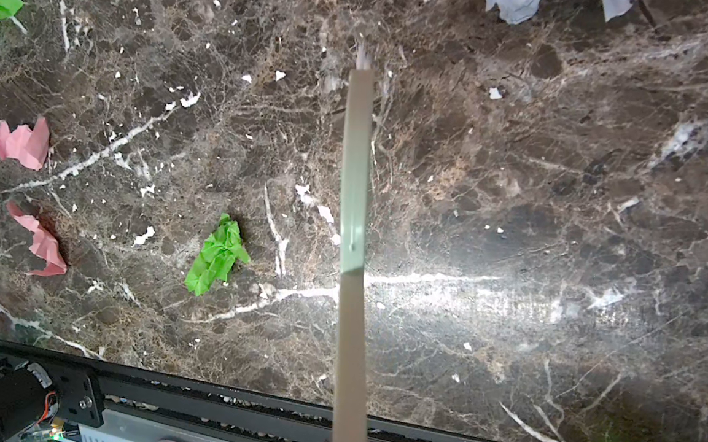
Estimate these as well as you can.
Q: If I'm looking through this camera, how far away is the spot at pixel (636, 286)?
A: Approx. 9.7 in.
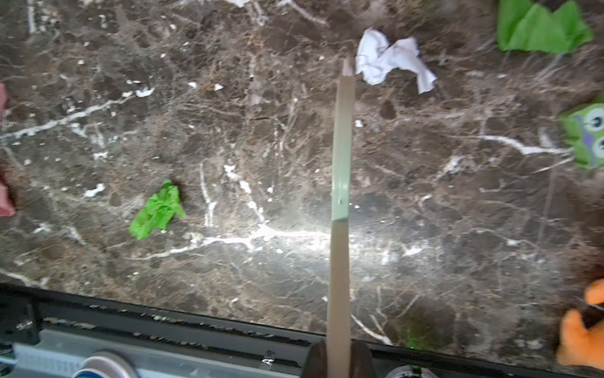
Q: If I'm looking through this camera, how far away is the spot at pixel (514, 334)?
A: Approx. 11.1 in.
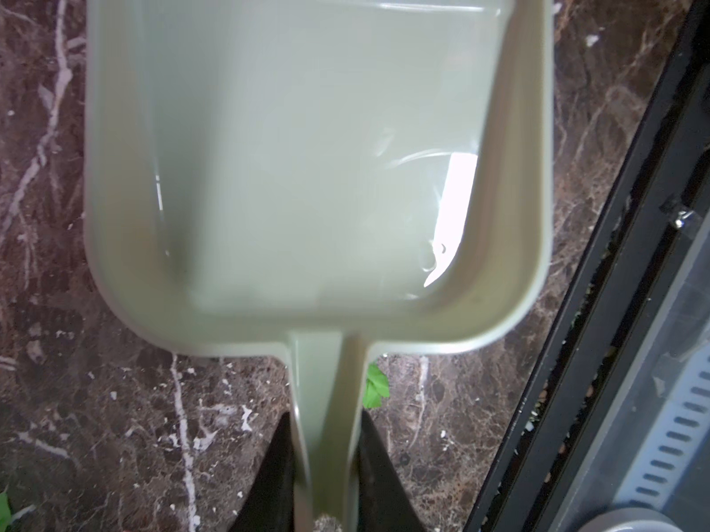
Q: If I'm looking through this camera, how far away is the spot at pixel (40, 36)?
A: Approx. 5.9 in.
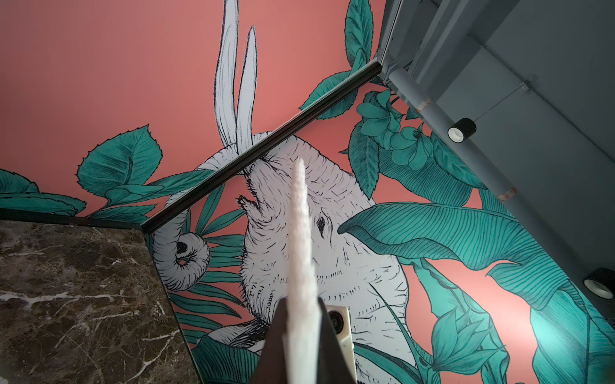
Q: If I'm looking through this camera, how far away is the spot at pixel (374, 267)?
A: Approx. 24.7 in.
